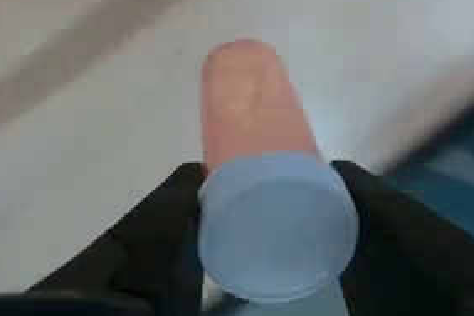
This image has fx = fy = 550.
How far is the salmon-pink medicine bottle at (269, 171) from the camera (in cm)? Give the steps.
True size ≈ 2.0 cm
Edge pixels: (208, 170), (334, 173)
Apparent size = √((334 - 208)² + (173 - 170)²) = 126 px
Distance from the camera = focal length × true size / apparent size = 550 × 2.0 / 126 = 8.7 cm
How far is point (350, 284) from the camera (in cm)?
8.9
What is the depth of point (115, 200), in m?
0.212
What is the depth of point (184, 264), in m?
0.075
